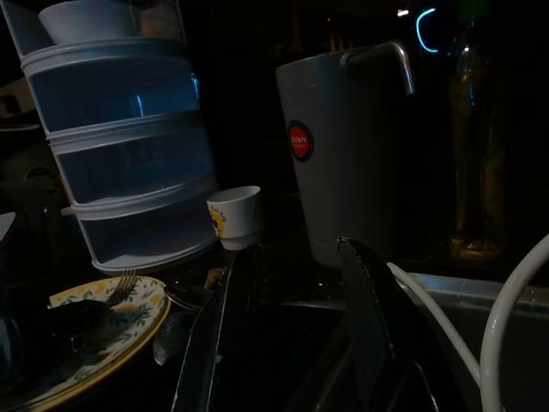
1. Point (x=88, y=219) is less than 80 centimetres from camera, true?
yep
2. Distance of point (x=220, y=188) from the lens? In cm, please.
55.1 centimetres.
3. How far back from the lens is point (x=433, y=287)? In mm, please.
358 millimetres or so.
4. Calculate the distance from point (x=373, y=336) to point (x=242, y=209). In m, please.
0.409 metres
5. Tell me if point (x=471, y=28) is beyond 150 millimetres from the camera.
yep
